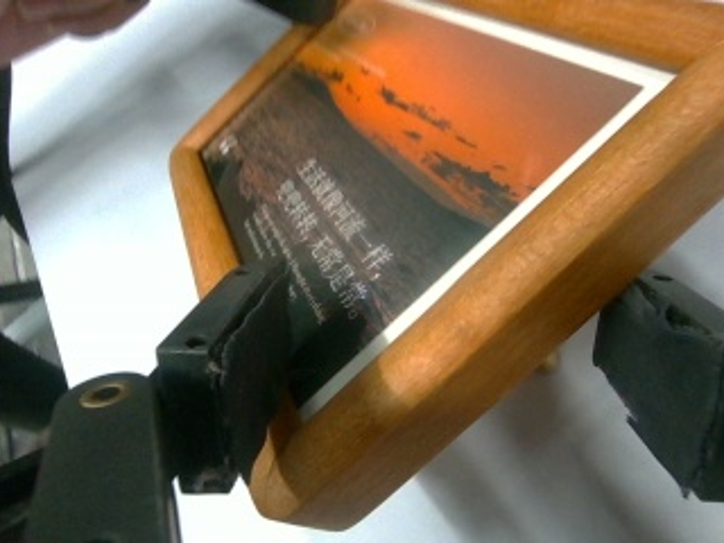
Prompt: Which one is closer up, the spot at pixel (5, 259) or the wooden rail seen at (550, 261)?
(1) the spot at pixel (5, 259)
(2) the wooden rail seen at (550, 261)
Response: 2

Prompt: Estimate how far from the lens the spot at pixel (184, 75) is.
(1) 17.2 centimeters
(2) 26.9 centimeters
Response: 2

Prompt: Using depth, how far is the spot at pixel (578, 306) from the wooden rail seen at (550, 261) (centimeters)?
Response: 1.1 centimeters

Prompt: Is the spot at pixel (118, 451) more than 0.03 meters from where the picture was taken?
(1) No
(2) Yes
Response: 2

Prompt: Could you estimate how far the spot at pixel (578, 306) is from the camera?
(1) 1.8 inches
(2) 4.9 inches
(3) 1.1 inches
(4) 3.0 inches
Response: 4

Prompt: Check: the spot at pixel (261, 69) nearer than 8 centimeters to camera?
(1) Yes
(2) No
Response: 2

